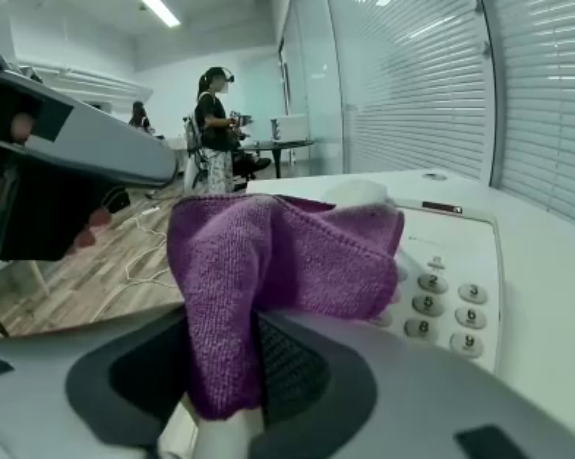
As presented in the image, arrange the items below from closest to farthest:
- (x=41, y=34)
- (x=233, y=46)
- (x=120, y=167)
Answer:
(x=120, y=167) < (x=41, y=34) < (x=233, y=46)

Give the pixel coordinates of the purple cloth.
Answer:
(284, 252)

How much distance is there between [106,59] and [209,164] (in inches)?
131.14

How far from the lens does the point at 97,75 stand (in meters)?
1.86

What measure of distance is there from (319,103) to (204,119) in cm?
110.0

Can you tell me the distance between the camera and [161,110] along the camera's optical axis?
3.78 m

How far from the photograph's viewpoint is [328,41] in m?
1.29

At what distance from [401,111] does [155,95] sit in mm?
4928

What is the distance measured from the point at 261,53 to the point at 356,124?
376.9cm

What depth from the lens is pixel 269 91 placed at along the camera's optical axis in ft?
12.97

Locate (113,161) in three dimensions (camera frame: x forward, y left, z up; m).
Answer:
(0.076, 0.078, 0.029)

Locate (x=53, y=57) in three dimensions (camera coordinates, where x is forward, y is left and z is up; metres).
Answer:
(1.262, 2.966, 2.244)

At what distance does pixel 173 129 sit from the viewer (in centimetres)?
400.5

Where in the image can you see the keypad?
(449,303)

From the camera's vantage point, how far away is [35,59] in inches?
32.66

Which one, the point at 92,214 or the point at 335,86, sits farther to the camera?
the point at 335,86

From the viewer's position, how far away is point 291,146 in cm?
202.3

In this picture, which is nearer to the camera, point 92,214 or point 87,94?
point 92,214

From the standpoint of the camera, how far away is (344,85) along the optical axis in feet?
4.16
